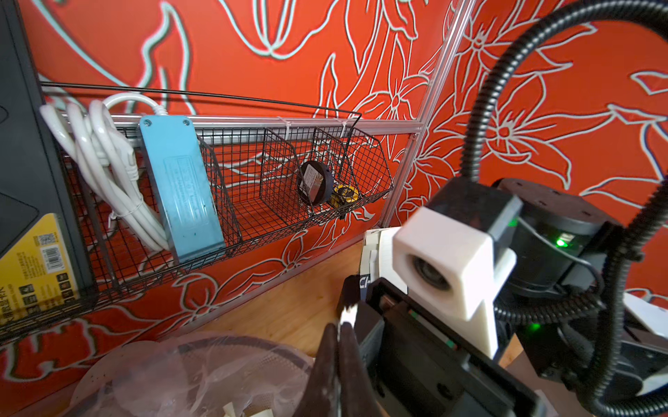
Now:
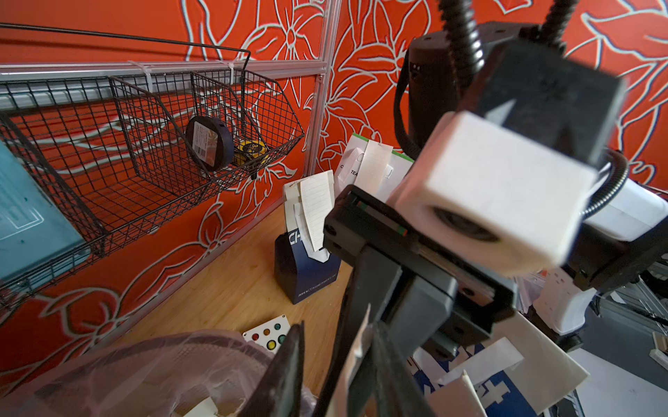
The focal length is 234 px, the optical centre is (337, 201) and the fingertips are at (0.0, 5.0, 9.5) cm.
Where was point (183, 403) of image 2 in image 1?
[252, 405]
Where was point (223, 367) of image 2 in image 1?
[293, 386]
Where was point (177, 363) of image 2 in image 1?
[260, 365]
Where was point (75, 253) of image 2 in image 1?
[219, 252]
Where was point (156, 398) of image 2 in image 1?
[238, 390]
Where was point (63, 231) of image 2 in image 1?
[215, 233]
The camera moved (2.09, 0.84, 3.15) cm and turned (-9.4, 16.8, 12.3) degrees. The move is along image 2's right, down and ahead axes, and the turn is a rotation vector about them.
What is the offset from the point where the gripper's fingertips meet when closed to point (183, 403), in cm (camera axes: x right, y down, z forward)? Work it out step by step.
Same point in image 1: (252, 405)
Lens distortion: small, but non-square pixels can throw off triangulation
Depth ≈ 20.9 cm
Right of the camera ≈ -13.8 cm
Down from the camera ≈ 16.9 cm
Offset = (right, down, depth) - fingertips = (-13.8, 16.9, 20.9) - (0.0, 5.0, 9.5) = (-13.8, 11.9, 11.4) cm
Would the fingertips close on that exact spot? no
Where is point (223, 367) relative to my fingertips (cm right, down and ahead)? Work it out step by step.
Same point in image 1: (293, 386)
Lens distortion: small, but non-square pixels can throw off triangulation
Depth ≈ 19.2 cm
Right of the camera ≈ -9.4 cm
Down from the camera ≈ 12.8 cm
Offset = (right, down, depth) - fingertips = (-9.4, 12.8, 19.2) - (0.0, 5.0, 9.5) = (-9.4, 7.8, 9.7) cm
Would the fingertips close on that exact spot? no
